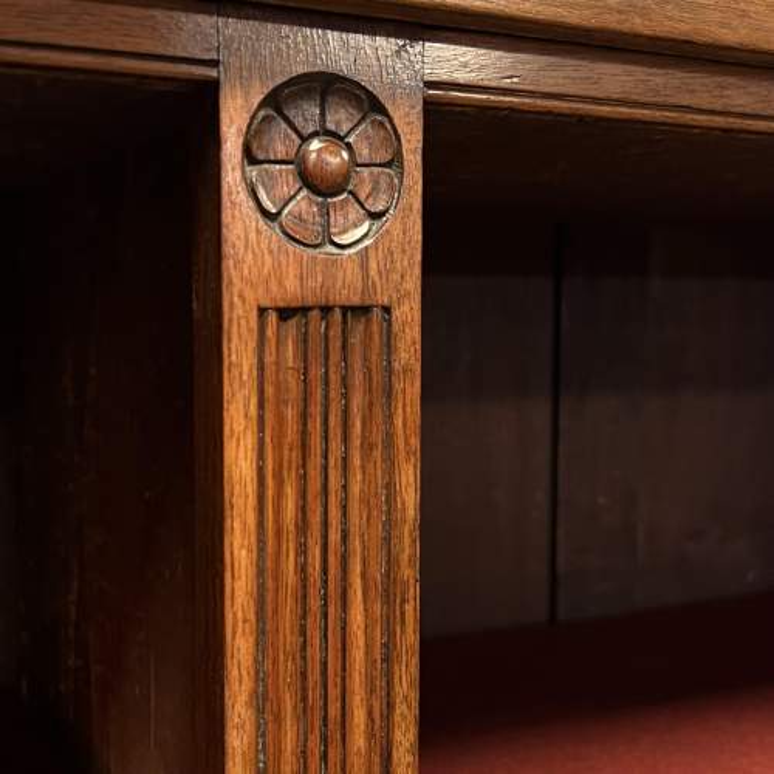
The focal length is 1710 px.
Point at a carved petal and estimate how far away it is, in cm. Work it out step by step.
Pixel: (304, 107)
Endpoints: (297, 85), (310, 133)
Span in the image = √((310 − 297)² + (133 − 85)²) = 50 px
Real span ≈ 1.4 cm
Depth = focal length × real span / span in the image = 1710 × 1.4 / 50 = 47.9 cm
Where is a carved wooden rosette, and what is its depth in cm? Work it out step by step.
Pixel: (324, 163)
Endpoints: (302, 76), (345, 253)
Span in the image = √((345 − 302)² + (253 − 76)²) = 182 px
Real span ≈ 5.1 cm
Depth = focal length × real span / span in the image = 1710 × 5.1 / 182 = 47.9 cm
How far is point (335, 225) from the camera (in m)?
0.48
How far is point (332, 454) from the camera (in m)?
0.49
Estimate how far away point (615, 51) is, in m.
0.51
